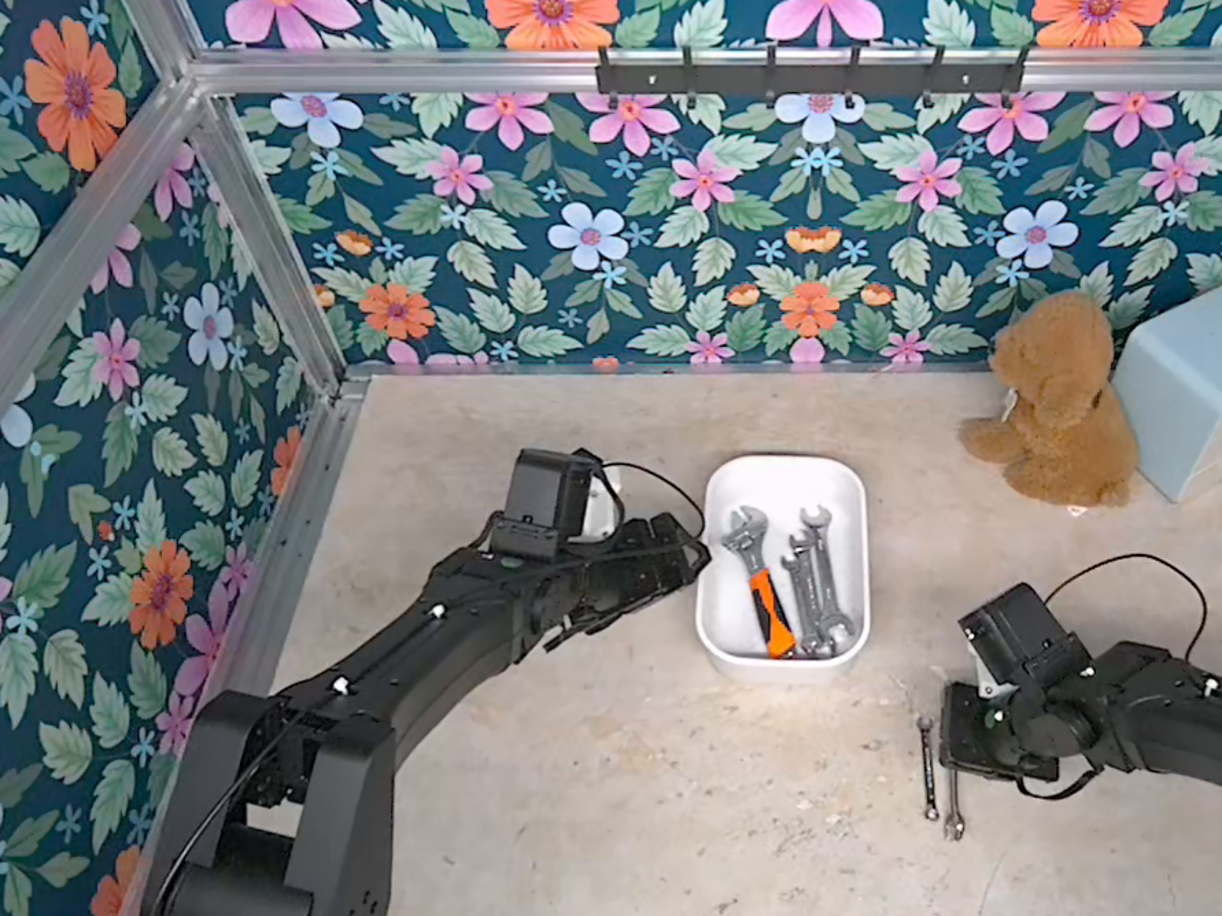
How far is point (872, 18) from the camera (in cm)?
93.2
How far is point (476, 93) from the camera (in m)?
0.99
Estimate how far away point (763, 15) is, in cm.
93.3
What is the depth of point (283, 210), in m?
1.09
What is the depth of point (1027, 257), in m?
1.15
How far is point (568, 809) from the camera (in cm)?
89.3
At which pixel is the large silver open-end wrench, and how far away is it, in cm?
(831, 628), 98.5 cm
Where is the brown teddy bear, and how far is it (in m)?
(1062, 435), 1.041 m
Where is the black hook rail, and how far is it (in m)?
(767, 77), 0.940 m
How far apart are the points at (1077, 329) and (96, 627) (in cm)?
93.6
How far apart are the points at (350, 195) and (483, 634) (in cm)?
66.6
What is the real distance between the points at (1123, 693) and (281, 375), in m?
0.99
